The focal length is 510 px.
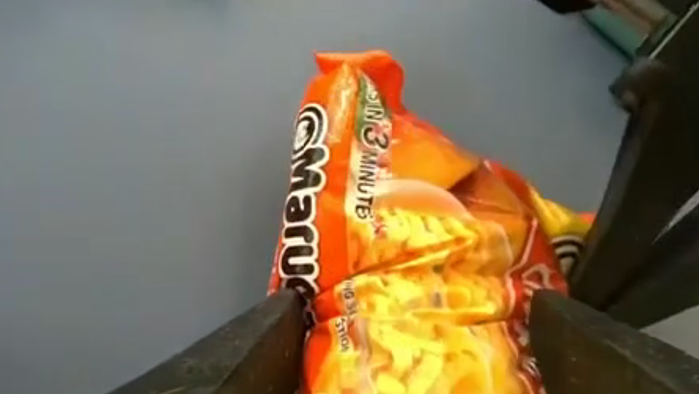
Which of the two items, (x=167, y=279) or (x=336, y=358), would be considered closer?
(x=336, y=358)

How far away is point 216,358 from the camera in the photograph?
0.238 feet

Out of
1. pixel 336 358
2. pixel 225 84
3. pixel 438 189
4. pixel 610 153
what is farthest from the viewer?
pixel 610 153

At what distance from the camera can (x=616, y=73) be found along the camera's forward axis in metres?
0.231

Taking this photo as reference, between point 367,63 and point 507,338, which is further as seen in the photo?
point 367,63

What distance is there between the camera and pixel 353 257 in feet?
0.343

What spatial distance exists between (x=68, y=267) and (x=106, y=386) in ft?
0.095

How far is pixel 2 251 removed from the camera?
11.6 centimetres

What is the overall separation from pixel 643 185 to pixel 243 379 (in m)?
0.100

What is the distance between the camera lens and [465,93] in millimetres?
191

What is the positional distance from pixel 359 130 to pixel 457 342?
0.051m

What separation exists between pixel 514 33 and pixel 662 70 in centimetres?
12.2

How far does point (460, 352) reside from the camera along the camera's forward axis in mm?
98

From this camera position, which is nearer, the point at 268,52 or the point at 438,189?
the point at 438,189

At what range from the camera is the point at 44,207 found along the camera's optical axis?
0.404ft

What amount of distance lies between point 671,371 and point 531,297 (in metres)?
0.039

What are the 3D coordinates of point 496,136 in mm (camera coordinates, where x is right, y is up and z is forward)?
(54, 22, 184)

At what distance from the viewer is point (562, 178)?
185mm

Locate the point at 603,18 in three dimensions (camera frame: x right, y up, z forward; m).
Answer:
(0.117, 0.082, 0.233)

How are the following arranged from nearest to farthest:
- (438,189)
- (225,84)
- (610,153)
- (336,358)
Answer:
(336,358) → (438,189) → (225,84) → (610,153)

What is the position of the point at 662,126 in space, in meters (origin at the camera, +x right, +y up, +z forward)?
(0.070, 0.016, 0.111)

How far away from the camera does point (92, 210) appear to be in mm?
126

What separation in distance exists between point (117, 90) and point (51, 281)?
2.24 inches
